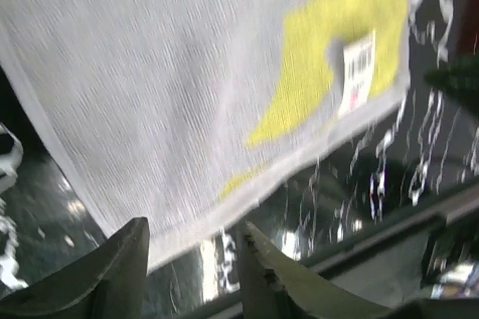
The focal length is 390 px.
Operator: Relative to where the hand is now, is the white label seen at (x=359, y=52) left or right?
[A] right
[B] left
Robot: A
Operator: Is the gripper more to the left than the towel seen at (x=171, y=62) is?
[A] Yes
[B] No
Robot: B
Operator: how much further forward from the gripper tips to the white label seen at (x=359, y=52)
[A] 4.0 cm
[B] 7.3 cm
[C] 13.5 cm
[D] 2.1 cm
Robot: C
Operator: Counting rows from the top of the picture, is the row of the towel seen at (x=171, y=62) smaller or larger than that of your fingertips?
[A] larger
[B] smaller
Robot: B
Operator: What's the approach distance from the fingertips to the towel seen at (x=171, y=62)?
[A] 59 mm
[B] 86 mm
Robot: B
